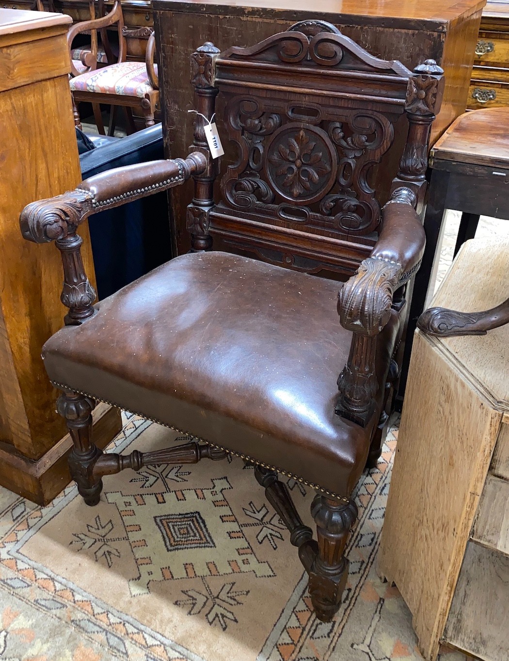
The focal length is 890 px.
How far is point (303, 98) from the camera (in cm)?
175.4
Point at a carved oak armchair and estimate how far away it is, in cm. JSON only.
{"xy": [247, 308], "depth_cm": 165.8}
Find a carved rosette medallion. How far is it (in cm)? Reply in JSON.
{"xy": [301, 162], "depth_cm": 181.7}
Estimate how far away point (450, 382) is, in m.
1.441
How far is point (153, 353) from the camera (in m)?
1.569
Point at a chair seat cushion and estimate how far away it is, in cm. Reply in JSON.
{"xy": [228, 362], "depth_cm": 153.2}
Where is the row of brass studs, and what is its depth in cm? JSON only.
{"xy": [213, 444], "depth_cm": 155.1}
